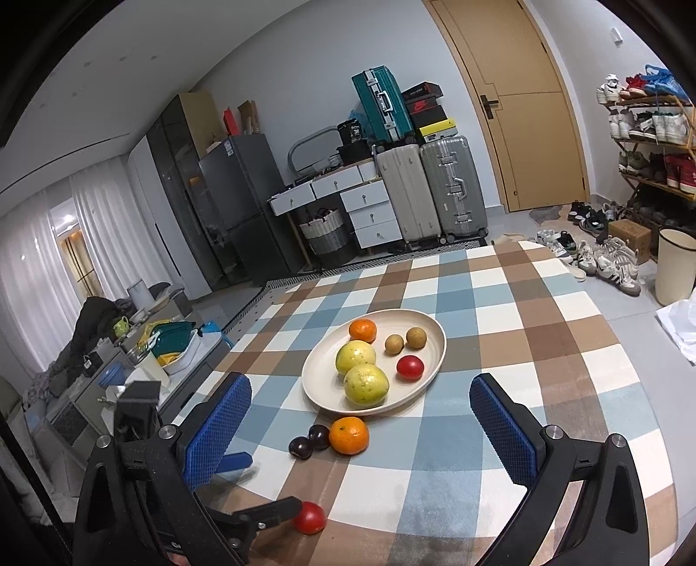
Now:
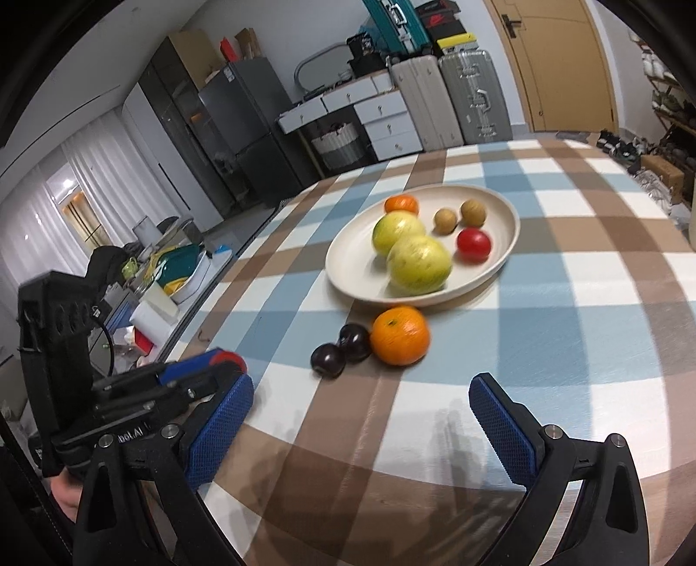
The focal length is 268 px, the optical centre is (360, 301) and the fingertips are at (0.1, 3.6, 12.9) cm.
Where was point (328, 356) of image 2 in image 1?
[301, 445]
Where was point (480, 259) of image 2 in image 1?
[413, 379]
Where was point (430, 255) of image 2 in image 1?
[371, 382]
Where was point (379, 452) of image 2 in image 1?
[332, 509]
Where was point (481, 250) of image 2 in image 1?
[414, 373]
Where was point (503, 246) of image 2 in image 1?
[434, 366]
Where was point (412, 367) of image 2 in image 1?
[356, 456]
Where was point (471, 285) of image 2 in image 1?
[403, 400]
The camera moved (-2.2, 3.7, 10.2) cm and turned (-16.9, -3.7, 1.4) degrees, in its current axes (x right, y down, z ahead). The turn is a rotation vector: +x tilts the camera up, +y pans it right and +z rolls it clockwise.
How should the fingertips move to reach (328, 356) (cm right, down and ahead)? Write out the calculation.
In image 1: (301, 445)
Lens distortion: too large to triangulate
Depth by eye: about 21.0 cm
Right of the camera = (x - centre x) * depth / focal length = (328 - 360) * 21.0 / 268 = -2.5 cm
Down from the camera = (y - centre y) * depth / focal length = (356 - 301) * 21.0 / 268 = 4.3 cm
From the fingertips = (right, down, depth) - fingertips = (-2.5, 4.3, 21.0) - (0.1, 3.6, 12.9) = (-2.6, 0.7, 8.1) cm
Between the fingers? no
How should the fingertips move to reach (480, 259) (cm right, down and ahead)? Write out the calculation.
In image 1: (413, 379)
Lens distortion: too large to triangulate
Depth by eye: about 22.7 cm
Right of the camera: about 11.0 cm
Down from the camera: about -3.8 cm
From the fingertips = (right, down, depth) - fingertips = (11.0, -3.8, 22.7) - (0.1, 3.6, 12.9) = (10.9, -7.4, 9.8) cm
Between the fingers? no
